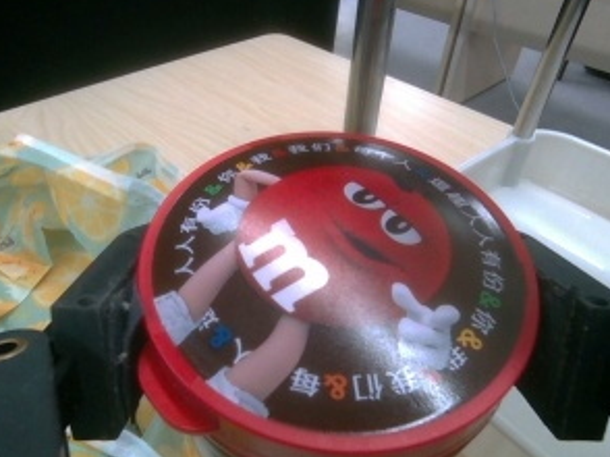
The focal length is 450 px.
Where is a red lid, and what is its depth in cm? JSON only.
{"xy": [337, 273], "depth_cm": 7.6}
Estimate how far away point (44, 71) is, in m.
1.062
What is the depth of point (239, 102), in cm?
47.2
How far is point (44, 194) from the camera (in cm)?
28.4
